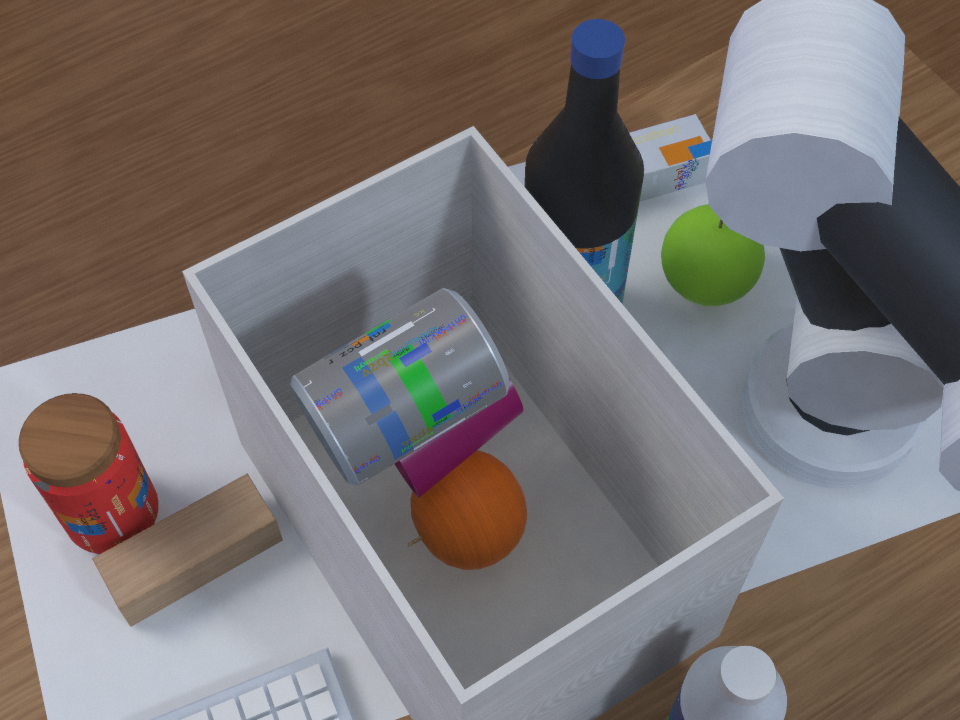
How far is the block near column 188, row 549 from where the picture was taken?
88.0 cm
Looking at this photo, what's the depth of the jar near column 87, row 471?
81.6 cm
Can you tell how far the can near column 401, row 385 is from the camera?
74.4 cm
200 cm: is point column 532, row 420 farther than that from the camera?
No
Is the bottle near column 731, row 687 at a shallower depth than point column 484, row 438?
Yes
